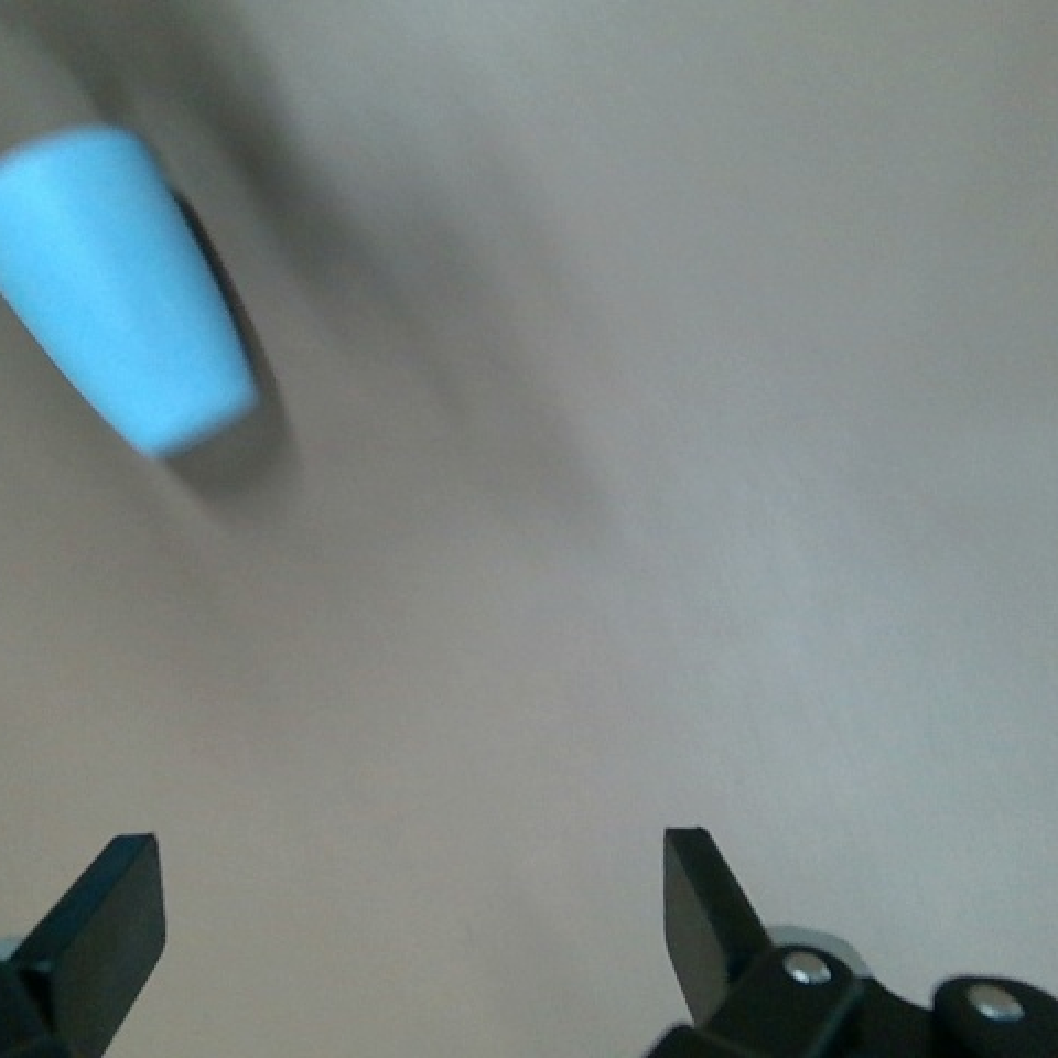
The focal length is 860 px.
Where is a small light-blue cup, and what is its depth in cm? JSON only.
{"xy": [71, 221], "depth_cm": 30.6}
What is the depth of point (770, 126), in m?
0.318
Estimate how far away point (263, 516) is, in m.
0.373
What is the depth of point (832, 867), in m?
0.358
